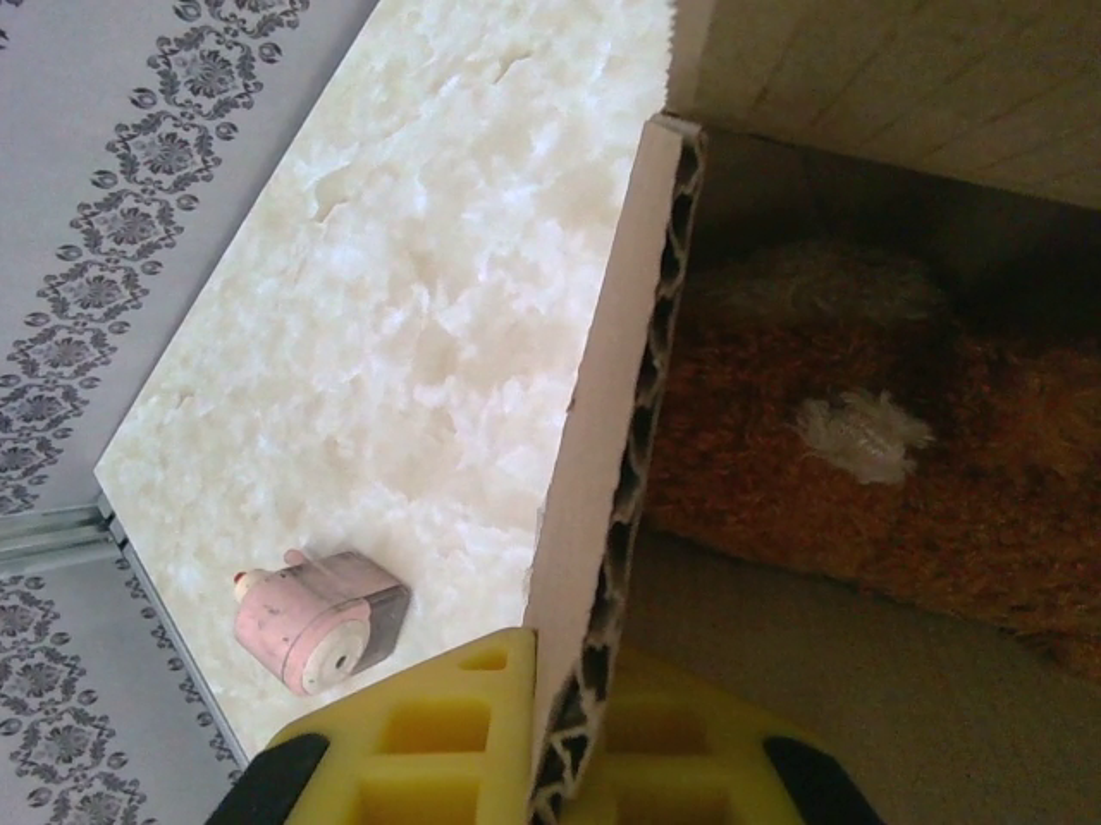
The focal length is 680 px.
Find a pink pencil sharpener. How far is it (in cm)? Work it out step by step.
Position in the image: (322, 619)
Opposite edges: (246, 648), (397, 580)
Apparent span = sqrt((397 - 246)**2 + (648 - 580)**2) = 166 px
Actual span ~ 9.5 cm
Distance = focal length * actual span / apparent span = 680 * 9.5 / 166 = 38.9 cm
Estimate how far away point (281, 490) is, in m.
0.499
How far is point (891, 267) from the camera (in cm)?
18.4
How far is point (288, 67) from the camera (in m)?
0.442
